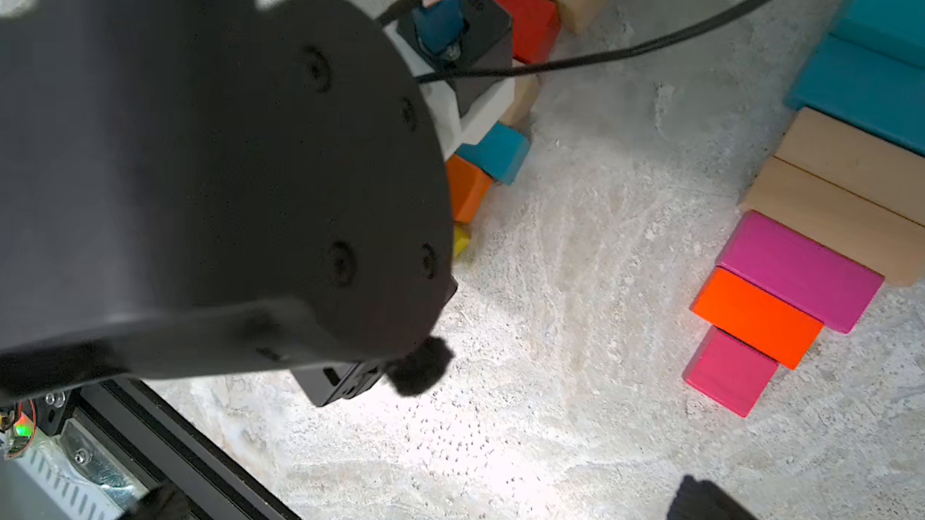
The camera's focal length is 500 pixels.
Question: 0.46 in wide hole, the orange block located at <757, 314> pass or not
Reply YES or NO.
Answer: NO.

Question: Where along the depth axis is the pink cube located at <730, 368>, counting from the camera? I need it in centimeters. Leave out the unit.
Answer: 24.3

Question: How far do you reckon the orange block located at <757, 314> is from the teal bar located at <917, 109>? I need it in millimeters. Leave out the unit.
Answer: 106

